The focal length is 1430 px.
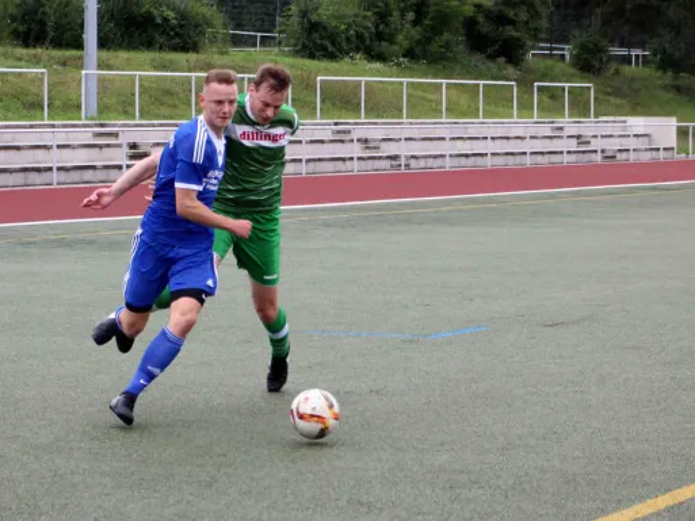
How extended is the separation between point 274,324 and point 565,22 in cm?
5966

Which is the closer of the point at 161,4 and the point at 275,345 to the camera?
the point at 275,345

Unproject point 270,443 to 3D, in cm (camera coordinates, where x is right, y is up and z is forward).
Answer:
(-35, -83, 649)

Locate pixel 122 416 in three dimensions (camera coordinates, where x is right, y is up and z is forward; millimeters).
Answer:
(-1050, -727, 6654)

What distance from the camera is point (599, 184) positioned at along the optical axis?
28.3 meters

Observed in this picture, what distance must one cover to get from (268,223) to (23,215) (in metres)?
12.2

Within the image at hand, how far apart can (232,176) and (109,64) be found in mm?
29287

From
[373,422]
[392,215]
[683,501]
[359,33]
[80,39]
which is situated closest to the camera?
[683,501]

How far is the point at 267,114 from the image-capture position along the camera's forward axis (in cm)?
736

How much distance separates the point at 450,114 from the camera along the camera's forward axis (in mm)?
38538

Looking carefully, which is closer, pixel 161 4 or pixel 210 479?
pixel 210 479

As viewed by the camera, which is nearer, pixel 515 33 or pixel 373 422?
pixel 373 422

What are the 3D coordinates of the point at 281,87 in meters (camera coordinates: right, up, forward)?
(-0.34, 0.88, 7.27)

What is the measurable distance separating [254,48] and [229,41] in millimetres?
3959

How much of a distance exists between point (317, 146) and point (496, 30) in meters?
25.4

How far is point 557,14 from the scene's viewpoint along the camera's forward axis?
65148mm

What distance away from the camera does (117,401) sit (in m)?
6.70

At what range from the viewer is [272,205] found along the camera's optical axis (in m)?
7.81

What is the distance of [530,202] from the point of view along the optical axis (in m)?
23.3

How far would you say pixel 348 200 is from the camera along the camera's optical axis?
23.1m

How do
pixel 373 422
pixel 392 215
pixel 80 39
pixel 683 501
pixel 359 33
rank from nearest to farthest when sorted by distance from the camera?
pixel 683 501 → pixel 373 422 → pixel 392 215 → pixel 80 39 → pixel 359 33

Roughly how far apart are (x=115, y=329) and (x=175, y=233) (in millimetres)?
723

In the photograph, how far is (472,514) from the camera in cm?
524
